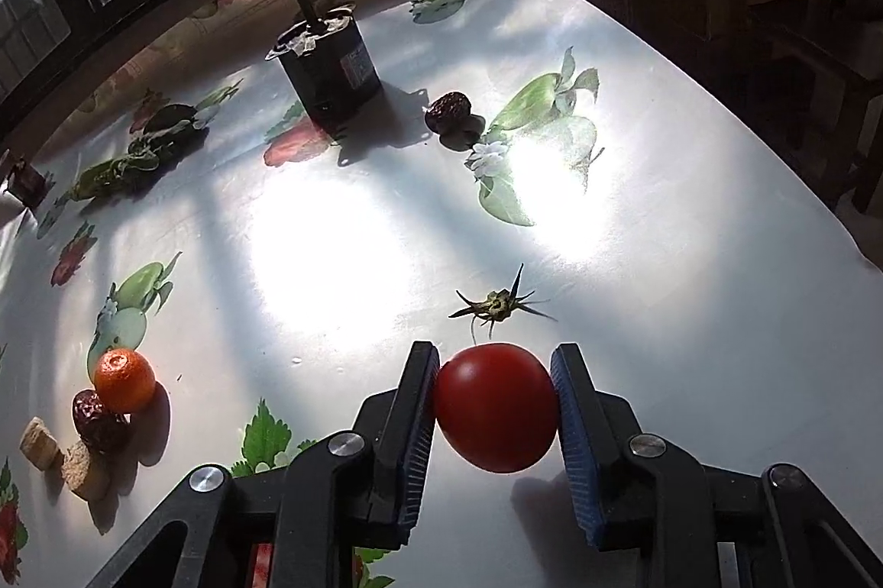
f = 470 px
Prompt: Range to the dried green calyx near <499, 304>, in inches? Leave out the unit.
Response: 6.6

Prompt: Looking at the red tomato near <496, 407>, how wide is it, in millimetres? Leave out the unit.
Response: 28

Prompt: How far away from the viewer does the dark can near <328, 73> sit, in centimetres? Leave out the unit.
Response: 27.6

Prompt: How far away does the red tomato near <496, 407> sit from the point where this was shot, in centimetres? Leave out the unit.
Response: 9.8

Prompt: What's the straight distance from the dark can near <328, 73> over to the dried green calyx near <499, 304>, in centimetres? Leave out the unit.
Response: 19.9

